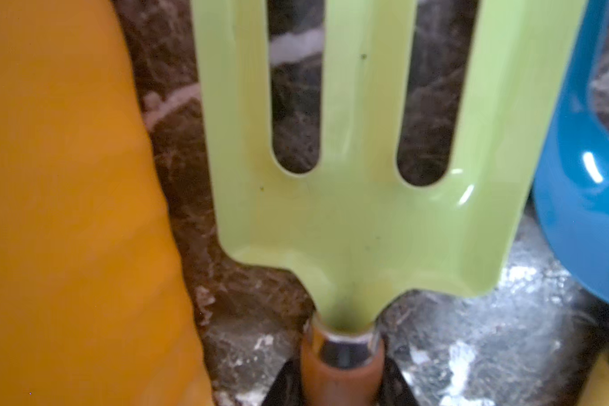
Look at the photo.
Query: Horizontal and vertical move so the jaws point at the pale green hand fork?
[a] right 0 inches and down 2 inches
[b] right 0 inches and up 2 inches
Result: b
